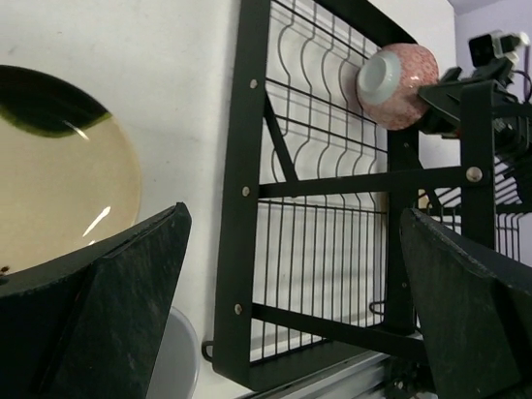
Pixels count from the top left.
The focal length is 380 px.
Would the cream plate at [70, 168] have to move leftward in the picture to reach its centre?

No

In a selfie-style mirrored version of this photo, is the cream plate at [70, 168] on the left side?

No

